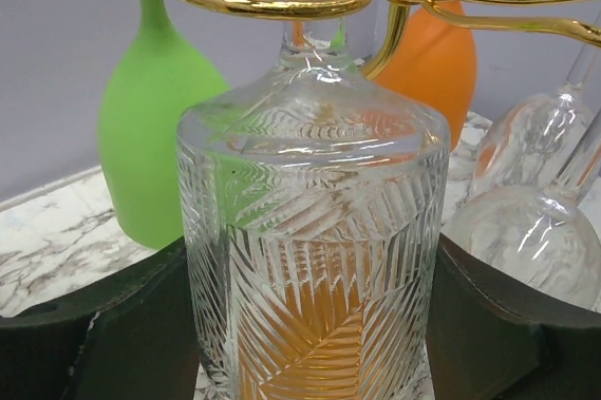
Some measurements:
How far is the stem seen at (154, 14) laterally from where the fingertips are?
70 mm to the left
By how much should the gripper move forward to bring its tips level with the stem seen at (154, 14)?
~85 mm
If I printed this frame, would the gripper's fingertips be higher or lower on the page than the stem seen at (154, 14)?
lower
